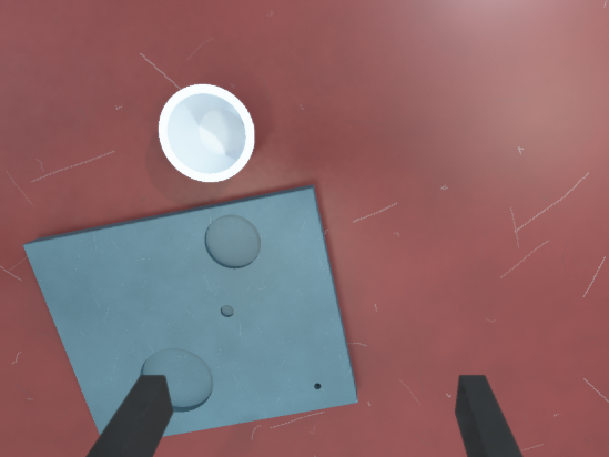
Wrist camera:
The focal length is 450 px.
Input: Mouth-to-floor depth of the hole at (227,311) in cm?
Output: approximately 0.3 cm
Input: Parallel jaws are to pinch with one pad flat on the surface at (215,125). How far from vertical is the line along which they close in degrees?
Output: approximately 0 deg
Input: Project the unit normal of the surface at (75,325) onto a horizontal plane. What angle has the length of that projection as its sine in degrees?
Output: approximately 0 deg
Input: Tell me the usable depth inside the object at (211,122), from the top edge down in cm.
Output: approximately 3.2 cm
